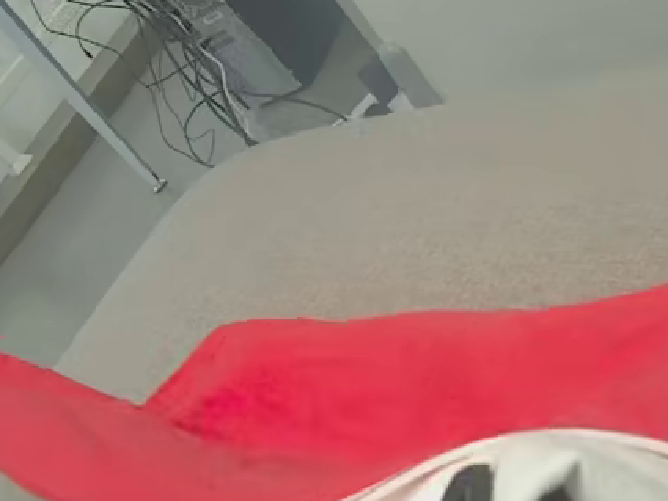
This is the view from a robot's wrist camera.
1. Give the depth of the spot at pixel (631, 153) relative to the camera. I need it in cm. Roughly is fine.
34 centimetres.
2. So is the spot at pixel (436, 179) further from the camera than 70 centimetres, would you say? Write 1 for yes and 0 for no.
0
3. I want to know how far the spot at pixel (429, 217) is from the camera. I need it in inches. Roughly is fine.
16 inches.
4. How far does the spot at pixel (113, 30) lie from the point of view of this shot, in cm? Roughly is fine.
183 centimetres.
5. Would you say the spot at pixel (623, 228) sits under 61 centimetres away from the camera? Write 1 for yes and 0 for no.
1
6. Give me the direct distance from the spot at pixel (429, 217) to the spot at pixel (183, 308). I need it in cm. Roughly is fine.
19 centimetres.
